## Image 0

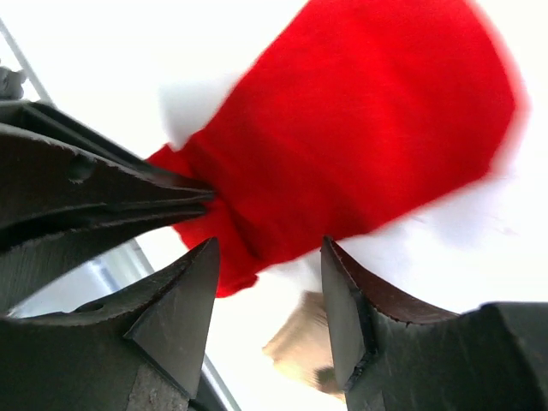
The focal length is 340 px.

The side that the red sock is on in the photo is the right.
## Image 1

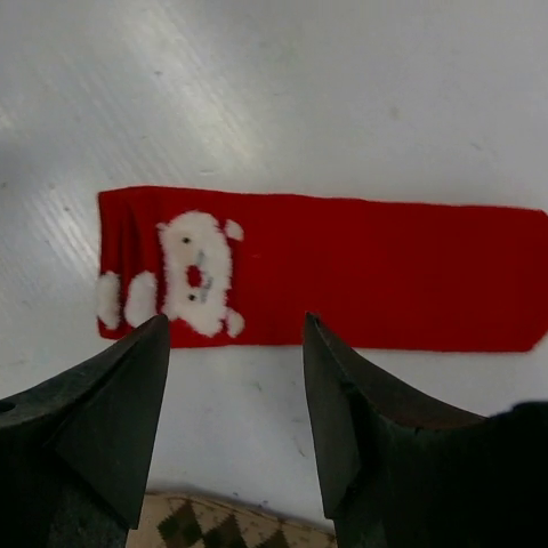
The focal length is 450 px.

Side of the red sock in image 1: right.
